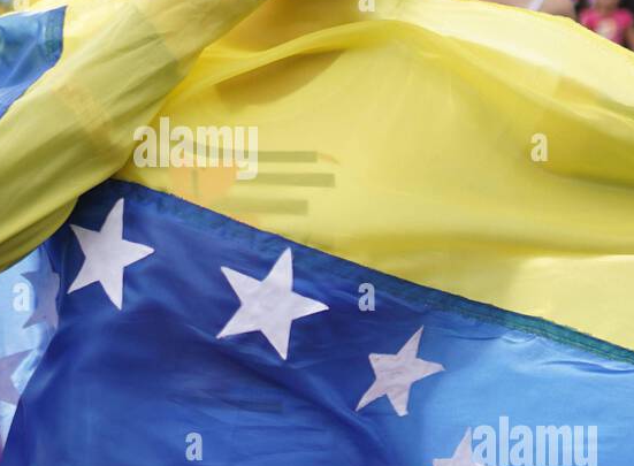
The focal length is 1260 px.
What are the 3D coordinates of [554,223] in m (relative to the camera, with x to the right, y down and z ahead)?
(0.34, -0.01, 1.87)

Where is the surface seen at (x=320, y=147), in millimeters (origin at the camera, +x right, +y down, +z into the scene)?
(4, -119, 1755)

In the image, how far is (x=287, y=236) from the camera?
1743 millimetres

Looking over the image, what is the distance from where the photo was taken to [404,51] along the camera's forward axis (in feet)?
6.08

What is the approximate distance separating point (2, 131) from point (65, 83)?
10cm

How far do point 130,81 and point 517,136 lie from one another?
580 mm

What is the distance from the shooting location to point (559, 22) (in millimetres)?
2085

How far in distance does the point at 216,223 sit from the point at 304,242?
0.12 metres

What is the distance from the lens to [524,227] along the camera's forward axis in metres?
1.84

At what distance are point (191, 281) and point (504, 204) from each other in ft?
1.54

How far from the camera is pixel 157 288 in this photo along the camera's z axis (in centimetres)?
172

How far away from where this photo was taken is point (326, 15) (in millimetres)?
1880

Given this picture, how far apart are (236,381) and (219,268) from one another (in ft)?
0.51

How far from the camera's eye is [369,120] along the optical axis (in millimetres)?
1777

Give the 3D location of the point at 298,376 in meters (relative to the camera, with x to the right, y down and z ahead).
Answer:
(-0.03, 0.20, 1.73)

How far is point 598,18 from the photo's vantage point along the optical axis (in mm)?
11623

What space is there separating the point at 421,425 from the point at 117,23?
0.70 m

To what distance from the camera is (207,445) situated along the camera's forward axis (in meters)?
1.72
